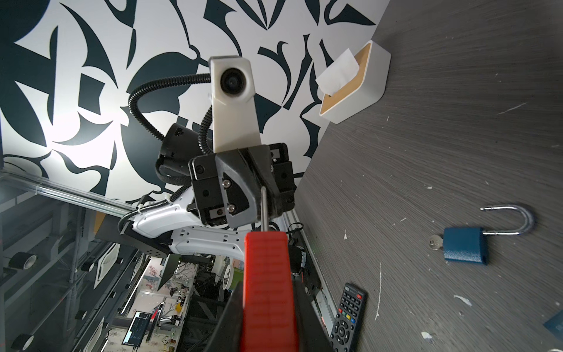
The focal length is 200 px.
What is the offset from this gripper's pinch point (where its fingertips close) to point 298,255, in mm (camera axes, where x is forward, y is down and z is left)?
(409, 136, -75)

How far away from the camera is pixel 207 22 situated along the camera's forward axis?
1.854 feet

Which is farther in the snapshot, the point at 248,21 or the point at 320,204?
the point at 248,21

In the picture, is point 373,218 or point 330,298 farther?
point 330,298

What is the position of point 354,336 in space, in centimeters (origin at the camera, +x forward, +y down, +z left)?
(30.8, 23.2, -13.5)

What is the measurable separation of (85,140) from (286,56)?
0.69 metres

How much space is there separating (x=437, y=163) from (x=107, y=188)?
0.93 metres

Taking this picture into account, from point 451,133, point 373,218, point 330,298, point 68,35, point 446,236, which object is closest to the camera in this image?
point 446,236

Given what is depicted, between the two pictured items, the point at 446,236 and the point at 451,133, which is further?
the point at 451,133

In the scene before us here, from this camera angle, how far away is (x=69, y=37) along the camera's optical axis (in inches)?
21.10

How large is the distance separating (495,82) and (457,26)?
5.68 inches

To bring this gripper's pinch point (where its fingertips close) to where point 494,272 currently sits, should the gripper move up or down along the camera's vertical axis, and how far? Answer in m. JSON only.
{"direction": "down", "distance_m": 0.039}

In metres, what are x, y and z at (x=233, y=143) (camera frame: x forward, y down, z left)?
(0.193, -0.032, 0.035)

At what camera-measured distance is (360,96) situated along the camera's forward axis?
17.83 inches

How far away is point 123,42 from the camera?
55.6 cm

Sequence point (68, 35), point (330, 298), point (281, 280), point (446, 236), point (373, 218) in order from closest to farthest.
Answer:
point (281, 280) < point (446, 236) < point (373, 218) < point (330, 298) < point (68, 35)

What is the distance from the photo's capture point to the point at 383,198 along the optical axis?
353 millimetres

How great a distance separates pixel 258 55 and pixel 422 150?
20.40 inches

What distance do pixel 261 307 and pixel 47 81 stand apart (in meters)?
0.86

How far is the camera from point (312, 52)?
2.067 feet

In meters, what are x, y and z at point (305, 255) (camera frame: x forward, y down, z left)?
(0.503, 0.186, -0.093)

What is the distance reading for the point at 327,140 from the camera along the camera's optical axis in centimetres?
62.0

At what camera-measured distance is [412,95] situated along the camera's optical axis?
368 millimetres

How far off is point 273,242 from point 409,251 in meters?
0.29

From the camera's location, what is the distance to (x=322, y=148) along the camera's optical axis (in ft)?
2.08

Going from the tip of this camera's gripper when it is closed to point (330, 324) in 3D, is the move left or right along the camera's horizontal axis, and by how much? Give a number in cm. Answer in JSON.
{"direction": "right", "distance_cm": 2.1}

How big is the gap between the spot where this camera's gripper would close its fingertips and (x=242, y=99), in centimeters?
13.9
